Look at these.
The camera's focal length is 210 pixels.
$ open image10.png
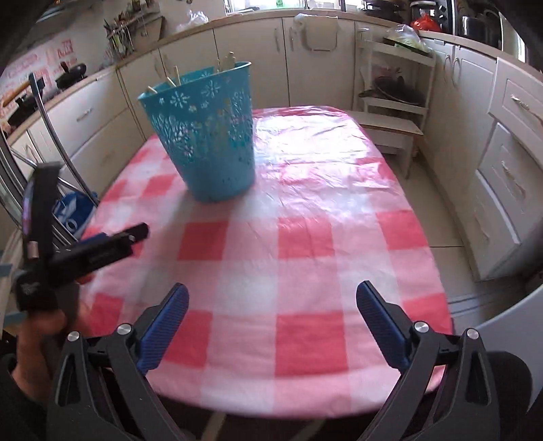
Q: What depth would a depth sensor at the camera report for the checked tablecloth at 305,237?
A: 0.214 m.
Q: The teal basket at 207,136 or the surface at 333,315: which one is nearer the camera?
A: The surface at 333,315 is nearer.
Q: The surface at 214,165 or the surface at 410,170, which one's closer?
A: Pretty sure it's the surface at 214,165.
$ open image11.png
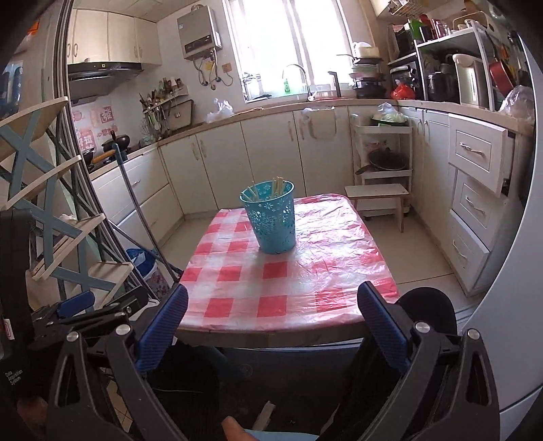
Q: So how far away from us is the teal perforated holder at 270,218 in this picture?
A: Estimated at 0.477 m.
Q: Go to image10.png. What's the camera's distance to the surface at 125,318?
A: Estimated at 0.166 m.
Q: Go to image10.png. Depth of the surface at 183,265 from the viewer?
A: 0.207 m.
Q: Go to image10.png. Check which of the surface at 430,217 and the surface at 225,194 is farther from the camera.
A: The surface at 430,217, I'd say.
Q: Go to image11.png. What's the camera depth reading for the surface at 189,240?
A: The depth is 1.547 m.
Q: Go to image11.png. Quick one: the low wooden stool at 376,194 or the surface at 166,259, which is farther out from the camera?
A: The surface at 166,259, I'd say.
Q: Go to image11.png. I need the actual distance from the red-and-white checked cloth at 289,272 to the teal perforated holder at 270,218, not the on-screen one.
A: About 0.130 m, straight-line.
